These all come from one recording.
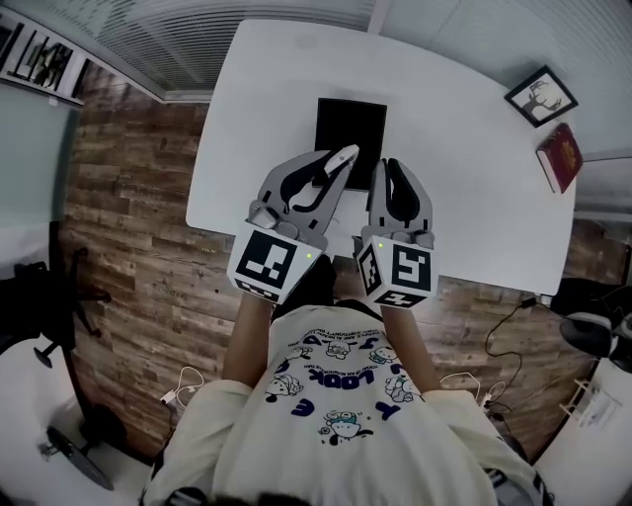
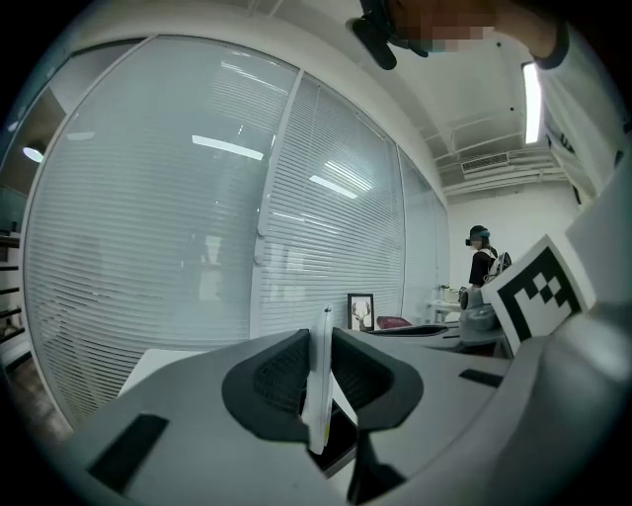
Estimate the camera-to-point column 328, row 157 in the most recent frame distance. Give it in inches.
Roughly 28.4 inches.

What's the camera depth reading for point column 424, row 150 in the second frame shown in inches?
74.8 inches from the camera.

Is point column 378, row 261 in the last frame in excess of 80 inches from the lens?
no

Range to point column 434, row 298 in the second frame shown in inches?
Maybe 64.4 inches.

